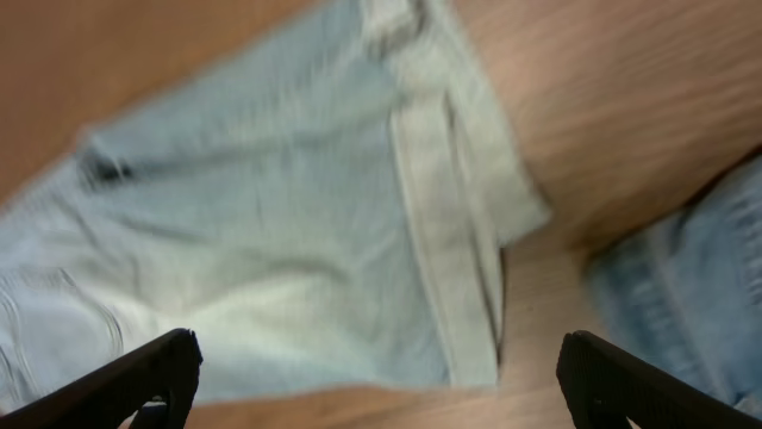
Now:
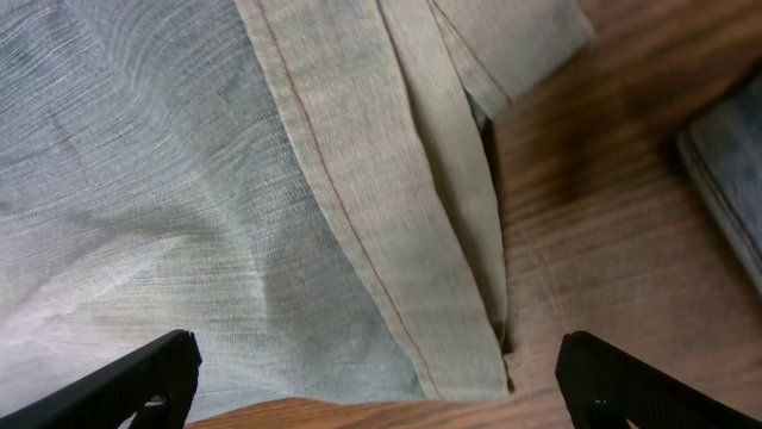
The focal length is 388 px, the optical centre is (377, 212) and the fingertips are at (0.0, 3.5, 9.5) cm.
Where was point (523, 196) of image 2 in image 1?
[512, 284]
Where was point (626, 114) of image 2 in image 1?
[564, 249]
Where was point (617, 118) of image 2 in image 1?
[560, 250]
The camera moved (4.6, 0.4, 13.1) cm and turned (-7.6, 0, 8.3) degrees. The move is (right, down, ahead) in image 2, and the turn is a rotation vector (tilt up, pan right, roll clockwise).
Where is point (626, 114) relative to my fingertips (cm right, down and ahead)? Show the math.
Match in image 1: (564, 249)
Lens distortion: small
Corrected for the turn = (564, 249) rotated by (7.6, 0, -8.3) degrees = (564, 170)
Disparity in x = 564 - 626 = -62 px
Pixels from centre = 564 - 377 = 187 px
Depth = (focal length * move right - pixels from centre * move ahead) / disparity = (388 * 4.6 - 187 * 13.1) / (-62) = (1784.8 - 2449.7) / (-62) = -664.9 / (-62) = 10.7 cm
Right of the camera = (x - centre x) * depth / focal length = (626 - 377) * 10.7 / 388 = 6.9 cm
Down from the camera = (y - centre y) * depth / focal length = (114 - 212) * 10.7 / 388 = -2.7 cm
From the fingertips = (right, down, depth) - fingertips = (6.9, -2.7, 10.7) - (0.0, 3.5, 9.5) = (6.9, -6.2, 1.2) cm
Would closing now pinch that exact spot? no
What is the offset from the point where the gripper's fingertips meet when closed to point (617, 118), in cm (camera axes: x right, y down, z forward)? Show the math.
Match in image 1: (560, 250)
Lens distortion: small
Corrected for the turn = (560, 250) rotated by (7.6, 0, -8.3) degrees = (560, 172)
Disparity in x = 560 - 617 = -57 px
Pixels from centre = 560 - 377 = 183 px
Depth = (focal length * move right - pixels from centre * move ahead) / disparity = (388 * 4.6 - 183 * 13.1) / (-57) = (1784.8 - 2397.3) / (-57) = -612.5 / (-57) = 10.7 cm
Right of the camera = (x - centre x) * depth / focal length = (617 - 377) * 10.7 / 388 = 6.6 cm
Down from the camera = (y - centre y) * depth / focal length = (118 - 212) * 10.7 / 388 = -2.6 cm
From the fingertips = (right, down, depth) - fingertips = (6.6, -2.6, 10.7) - (0.0, 3.5, 9.5) = (6.6, -6.1, 1.2) cm
Would closing now pinch that exact spot? no
